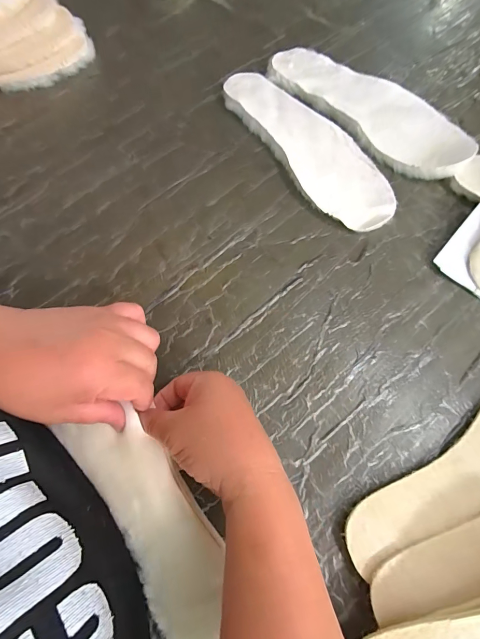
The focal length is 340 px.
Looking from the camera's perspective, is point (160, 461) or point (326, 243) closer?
point (160, 461)

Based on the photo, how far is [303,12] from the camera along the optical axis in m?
0.49

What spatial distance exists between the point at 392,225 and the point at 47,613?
41.4cm

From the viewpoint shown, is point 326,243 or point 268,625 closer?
point 268,625

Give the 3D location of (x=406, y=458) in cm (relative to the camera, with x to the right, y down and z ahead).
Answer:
(14.6, 12.1, 31.0)

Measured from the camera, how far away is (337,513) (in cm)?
29.8

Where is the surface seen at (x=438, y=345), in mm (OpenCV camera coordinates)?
(194, 25, 340)

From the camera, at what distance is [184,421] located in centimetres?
24.1

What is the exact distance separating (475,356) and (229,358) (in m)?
0.24

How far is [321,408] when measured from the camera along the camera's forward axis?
32.4 centimetres

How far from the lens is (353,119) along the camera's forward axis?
40.0 centimetres

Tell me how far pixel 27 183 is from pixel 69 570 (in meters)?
0.40

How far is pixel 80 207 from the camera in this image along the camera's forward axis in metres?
0.39

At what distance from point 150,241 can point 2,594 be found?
11.95 inches

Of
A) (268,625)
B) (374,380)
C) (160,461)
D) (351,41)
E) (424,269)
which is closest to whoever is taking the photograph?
(268,625)

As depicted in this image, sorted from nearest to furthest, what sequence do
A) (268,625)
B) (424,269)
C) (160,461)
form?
(268,625)
(160,461)
(424,269)

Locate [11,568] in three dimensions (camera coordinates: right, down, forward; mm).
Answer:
(-108, 117, 166)

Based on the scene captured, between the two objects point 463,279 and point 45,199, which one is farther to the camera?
point 45,199

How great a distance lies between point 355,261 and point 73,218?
12.49 inches

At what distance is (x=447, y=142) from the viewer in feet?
1.28

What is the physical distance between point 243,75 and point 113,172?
0.22m

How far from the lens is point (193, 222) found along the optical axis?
382mm

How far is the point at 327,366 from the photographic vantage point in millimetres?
337
